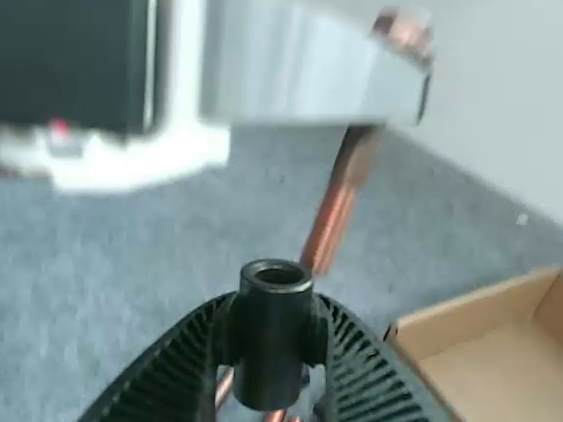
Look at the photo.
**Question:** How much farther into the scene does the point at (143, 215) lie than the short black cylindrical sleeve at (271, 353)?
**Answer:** approximately 248 millimeters

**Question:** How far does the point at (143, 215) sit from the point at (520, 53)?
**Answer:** approximately 382 millimeters

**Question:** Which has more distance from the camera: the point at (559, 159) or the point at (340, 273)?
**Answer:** the point at (559, 159)

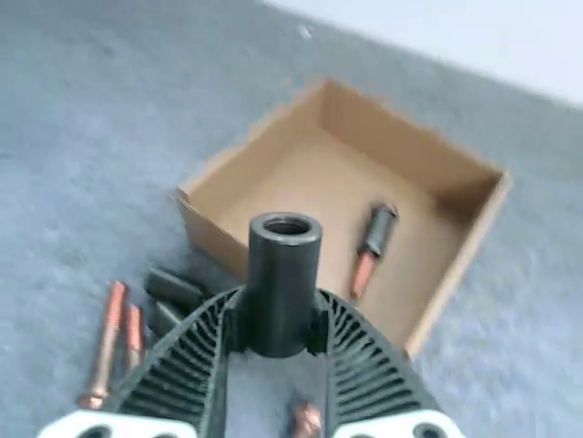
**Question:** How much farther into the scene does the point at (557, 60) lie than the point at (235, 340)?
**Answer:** approximately 280 millimeters

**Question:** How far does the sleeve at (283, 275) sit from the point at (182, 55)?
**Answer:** approximately 351 millimeters

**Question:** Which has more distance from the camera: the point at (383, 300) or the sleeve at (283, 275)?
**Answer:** the point at (383, 300)

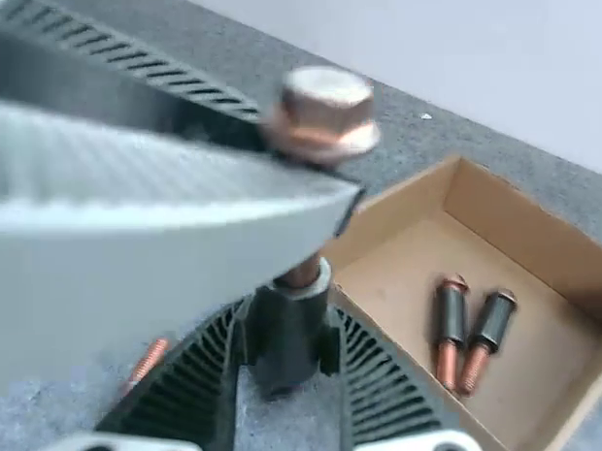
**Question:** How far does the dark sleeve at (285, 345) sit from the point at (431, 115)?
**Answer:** approximately 397 millimeters

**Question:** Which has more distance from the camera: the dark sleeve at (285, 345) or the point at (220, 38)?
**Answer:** the point at (220, 38)

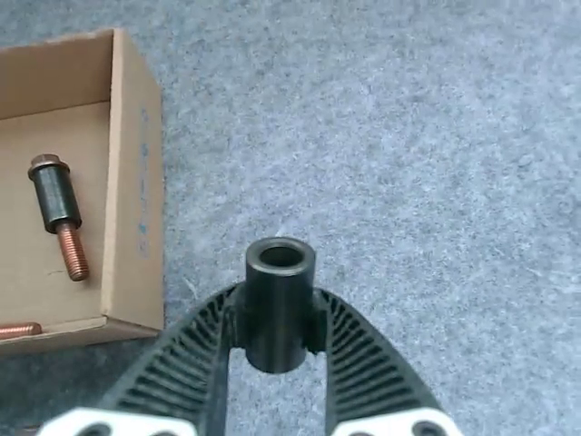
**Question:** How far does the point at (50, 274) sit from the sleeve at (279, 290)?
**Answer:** approximately 176 millimeters

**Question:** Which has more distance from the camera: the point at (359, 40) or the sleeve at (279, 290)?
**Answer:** the point at (359, 40)

